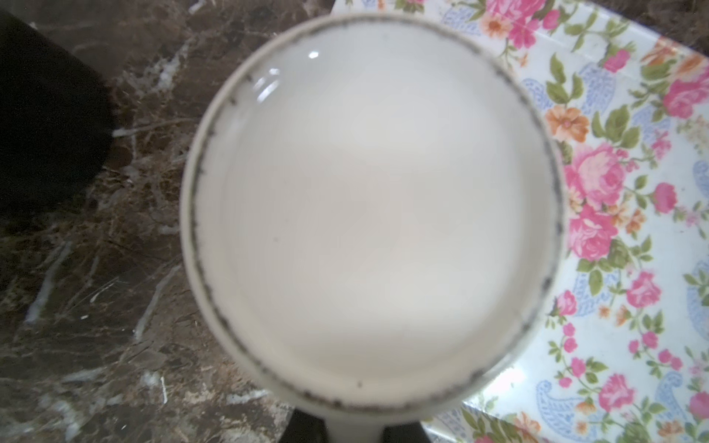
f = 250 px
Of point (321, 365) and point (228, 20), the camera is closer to point (321, 365).
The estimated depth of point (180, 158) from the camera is 13.2cm.
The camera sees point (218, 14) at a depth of 13.6cm.
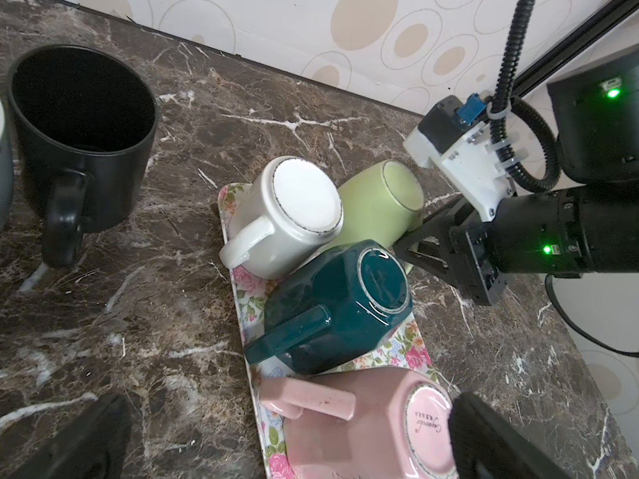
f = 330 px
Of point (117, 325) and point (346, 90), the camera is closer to point (117, 325).
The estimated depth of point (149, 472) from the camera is 20.8cm.
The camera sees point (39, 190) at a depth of 19.6cm.
